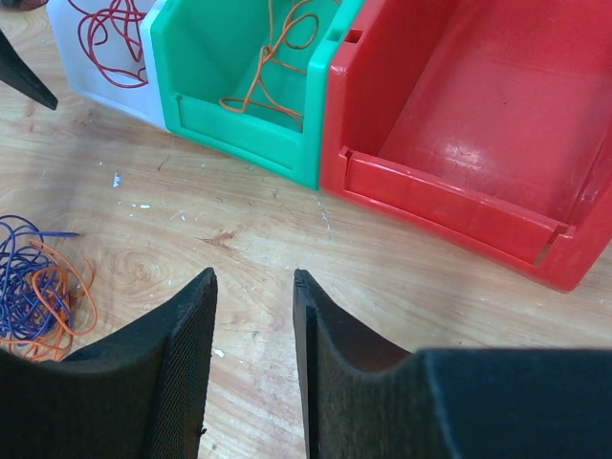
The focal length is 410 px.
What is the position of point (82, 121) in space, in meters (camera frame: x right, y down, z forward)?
(-0.201, -0.097, 0.352)

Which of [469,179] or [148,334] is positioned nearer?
[148,334]

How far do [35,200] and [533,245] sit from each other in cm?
37.2

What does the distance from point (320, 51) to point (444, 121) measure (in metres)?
0.09

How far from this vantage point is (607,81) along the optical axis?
21.6cm

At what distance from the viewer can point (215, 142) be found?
24.9 cm

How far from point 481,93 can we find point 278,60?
136 millimetres

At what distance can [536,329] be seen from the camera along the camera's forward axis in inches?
7.69

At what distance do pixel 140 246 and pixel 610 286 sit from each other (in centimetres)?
27.1

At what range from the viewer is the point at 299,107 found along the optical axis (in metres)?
0.27

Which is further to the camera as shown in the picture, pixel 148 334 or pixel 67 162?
pixel 67 162

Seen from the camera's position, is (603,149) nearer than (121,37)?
Yes

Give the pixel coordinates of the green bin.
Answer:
(206,105)

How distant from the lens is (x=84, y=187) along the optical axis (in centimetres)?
32.6

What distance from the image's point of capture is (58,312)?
27.3 cm

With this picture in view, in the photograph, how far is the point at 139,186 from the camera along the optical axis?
0.30 metres

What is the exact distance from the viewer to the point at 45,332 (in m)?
0.27

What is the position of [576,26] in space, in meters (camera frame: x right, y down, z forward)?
(0.143, -0.108, 0.229)
